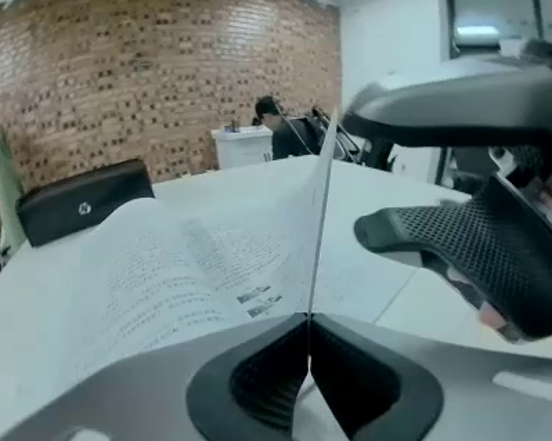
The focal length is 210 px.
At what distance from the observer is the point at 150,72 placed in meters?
1.423

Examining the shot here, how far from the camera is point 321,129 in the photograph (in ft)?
3.516

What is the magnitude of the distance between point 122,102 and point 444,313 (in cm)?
219.0

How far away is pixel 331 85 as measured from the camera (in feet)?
7.652

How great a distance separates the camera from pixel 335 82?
233.8 centimetres

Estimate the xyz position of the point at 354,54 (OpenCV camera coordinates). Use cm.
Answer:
(92.7, -208.8, 204.8)

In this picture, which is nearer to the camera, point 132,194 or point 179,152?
point 132,194

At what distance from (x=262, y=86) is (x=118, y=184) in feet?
6.958

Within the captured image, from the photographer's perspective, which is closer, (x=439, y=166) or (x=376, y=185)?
(x=376, y=185)

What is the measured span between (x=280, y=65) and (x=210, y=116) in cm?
95.0

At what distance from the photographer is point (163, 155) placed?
1.769 meters

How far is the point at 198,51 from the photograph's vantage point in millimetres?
1531

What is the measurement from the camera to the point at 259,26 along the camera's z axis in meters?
1.656

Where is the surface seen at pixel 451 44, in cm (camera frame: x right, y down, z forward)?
(171.5, -180.4, 124.8)

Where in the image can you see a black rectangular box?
(83, 203)

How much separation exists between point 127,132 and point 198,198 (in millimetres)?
1765

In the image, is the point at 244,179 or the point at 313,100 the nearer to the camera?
the point at 244,179

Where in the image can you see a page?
(320, 212)

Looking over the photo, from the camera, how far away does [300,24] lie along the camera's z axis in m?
1.813
